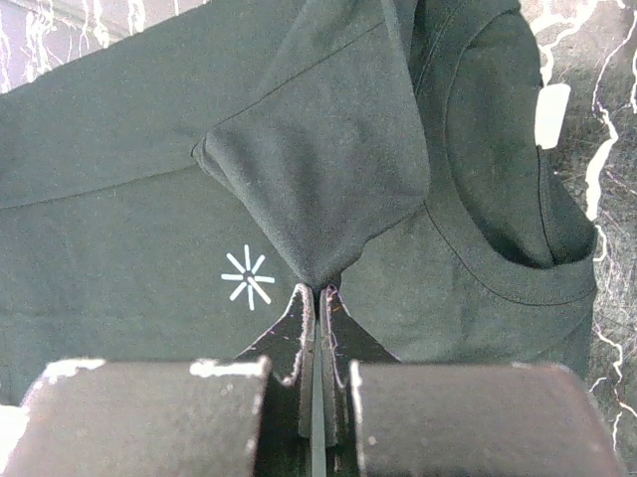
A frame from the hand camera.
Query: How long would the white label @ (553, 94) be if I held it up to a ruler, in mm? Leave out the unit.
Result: 32
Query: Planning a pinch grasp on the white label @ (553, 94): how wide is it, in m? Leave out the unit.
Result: 0.013
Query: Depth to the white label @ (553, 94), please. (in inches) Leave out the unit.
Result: 7.8
